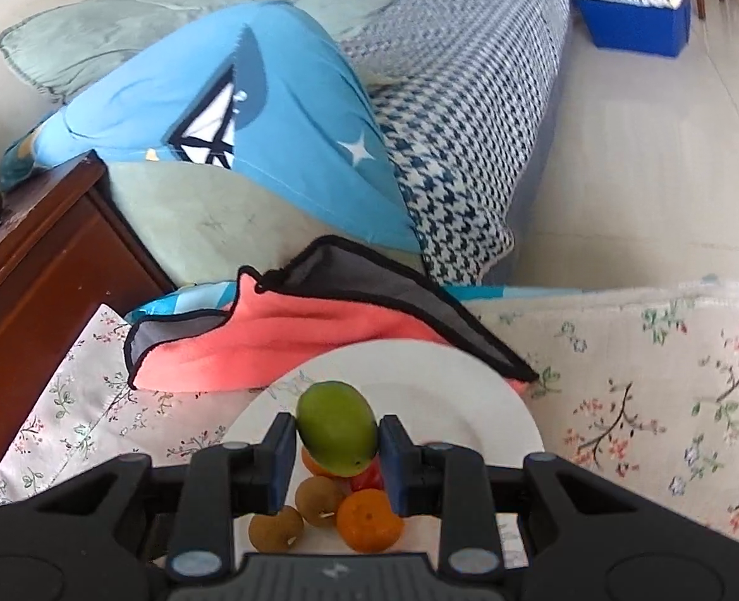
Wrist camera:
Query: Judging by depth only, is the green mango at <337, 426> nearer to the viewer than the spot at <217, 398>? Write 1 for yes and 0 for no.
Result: 1
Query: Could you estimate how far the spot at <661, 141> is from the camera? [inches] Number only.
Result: 34.7
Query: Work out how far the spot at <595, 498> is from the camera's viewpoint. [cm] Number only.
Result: 7.4
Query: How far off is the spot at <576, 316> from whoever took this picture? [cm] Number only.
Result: 28.2
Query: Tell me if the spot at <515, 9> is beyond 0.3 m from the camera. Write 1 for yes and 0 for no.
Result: 1
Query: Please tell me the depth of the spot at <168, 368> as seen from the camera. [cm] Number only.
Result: 35.0
